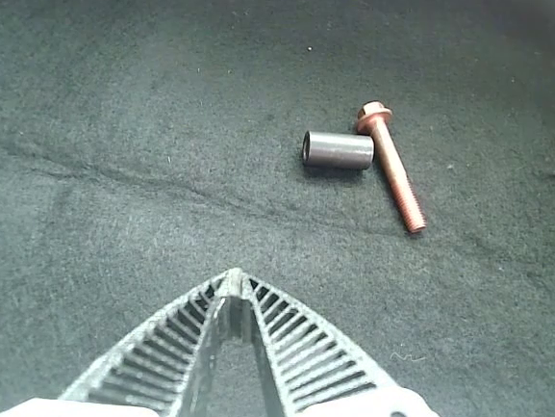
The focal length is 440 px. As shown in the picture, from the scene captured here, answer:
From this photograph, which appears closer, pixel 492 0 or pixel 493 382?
pixel 493 382

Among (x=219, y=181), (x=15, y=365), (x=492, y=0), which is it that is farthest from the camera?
(x=492, y=0)

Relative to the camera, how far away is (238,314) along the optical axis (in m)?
0.11

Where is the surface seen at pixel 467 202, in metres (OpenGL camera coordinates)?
(0.097, 0.003, -0.225)

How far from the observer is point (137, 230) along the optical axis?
181mm

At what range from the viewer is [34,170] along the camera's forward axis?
7.28 inches

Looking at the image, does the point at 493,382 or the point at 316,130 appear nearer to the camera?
the point at 493,382

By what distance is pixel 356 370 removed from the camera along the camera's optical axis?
0.276 ft

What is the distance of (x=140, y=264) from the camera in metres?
0.17

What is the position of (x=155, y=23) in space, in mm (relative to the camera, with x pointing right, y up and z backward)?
(-66, 100, -238)

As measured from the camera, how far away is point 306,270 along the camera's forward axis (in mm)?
188

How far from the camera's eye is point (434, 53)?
277mm

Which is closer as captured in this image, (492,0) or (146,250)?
(146,250)

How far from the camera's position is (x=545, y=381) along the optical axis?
0.620 feet

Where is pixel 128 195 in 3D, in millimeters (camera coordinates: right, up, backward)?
(-64, 5, -189)

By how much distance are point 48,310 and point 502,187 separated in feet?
0.73

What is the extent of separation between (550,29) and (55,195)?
1.147 feet

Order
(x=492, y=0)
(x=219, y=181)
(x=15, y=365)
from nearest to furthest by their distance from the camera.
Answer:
(x=15, y=365) < (x=219, y=181) < (x=492, y=0)

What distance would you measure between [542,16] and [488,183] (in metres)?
0.18

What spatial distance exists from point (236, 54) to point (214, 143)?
0.06 meters

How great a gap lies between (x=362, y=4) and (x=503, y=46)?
101mm

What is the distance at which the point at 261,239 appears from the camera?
0.627 feet

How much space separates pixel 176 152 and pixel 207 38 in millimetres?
78
